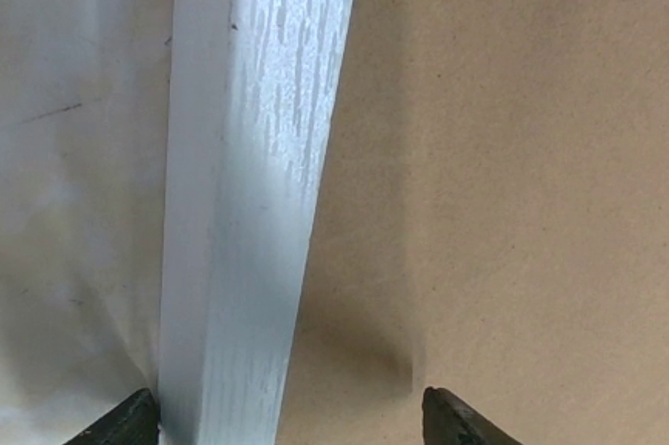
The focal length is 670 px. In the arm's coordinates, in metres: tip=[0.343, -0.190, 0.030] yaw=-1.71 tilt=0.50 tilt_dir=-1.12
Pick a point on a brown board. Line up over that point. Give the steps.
Brown board: at (624, 249)
Going straight down, the gripper lands at: (292, 406)
Offset right in the image ≈ 0.094 m
Offset up in the image ≈ 0.019 m
Image right, in the arm's axes = (cos(yaw), sin(yaw)) = (cos(-1.71), sin(-1.71)) = (-0.139, -0.990)
Image up, in the arm's axes = (-sin(yaw), cos(yaw)) = (0.990, -0.139)
Move = offset right × image right + offset up × image up = 0.094 × (-0.139, -0.990) + 0.019 × (0.990, -0.139) = (0.006, -0.096) m
Goal = tip + move = (0.343, -0.190) + (0.006, -0.096) = (0.349, -0.286) m
Length of the move = √(0.006² + (-0.096)²) = 0.096 m
Lined up to begin with (within 0.02 m)? 0.096 ≥ 0.02, so no
